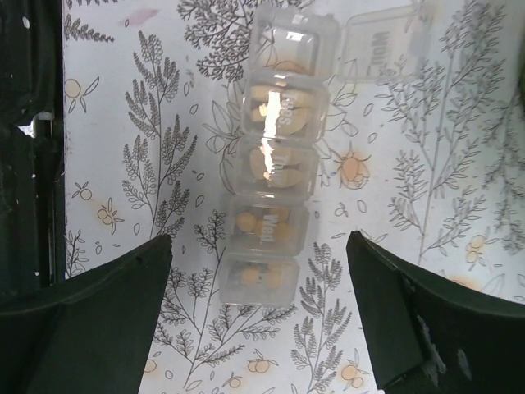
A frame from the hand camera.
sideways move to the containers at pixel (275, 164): Right by 0.8 cm.
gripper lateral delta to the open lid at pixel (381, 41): Right by 6.4 cm.
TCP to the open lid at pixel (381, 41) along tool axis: 9.1 cm.
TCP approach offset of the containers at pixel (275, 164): 4.6 cm.
